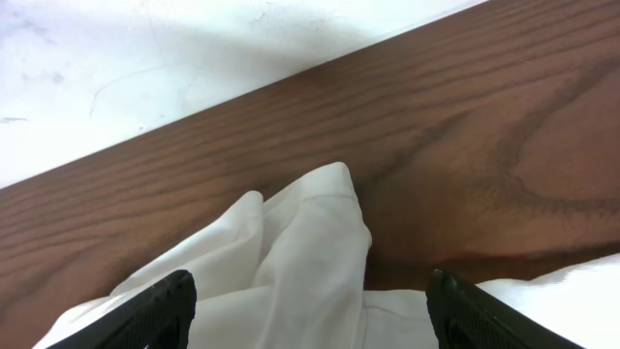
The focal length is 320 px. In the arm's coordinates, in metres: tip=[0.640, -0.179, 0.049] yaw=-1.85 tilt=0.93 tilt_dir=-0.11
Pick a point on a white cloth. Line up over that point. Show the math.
White cloth: pixel (246, 250)
Where the gripper would land: (326, 295)
Gap right in the image ≈ -0.037 m
Gap up in the image ≈ 0.020 m
Image right, in the arm's axes = (cos(yaw), sin(yaw)) = (cos(-1.85), sin(-1.85)) = (-0.276, -0.961)
Image up, in the arm's axes = (-sin(yaw), cos(yaw)) = (0.961, -0.276)
Move = gap right × image right + gap up × image up = -0.037 × (-0.276, -0.961) + 0.020 × (0.961, -0.276) = (0.029, 0.030) m
Goal = tip + move = (0.640, -0.179) + (0.029, 0.030) = (0.669, -0.149) m
Length of the move = √(0.029² + 0.030²) = 0.042 m
Lined up before moving (within 0.02 m)? 0.042 ≥ 0.02, so no
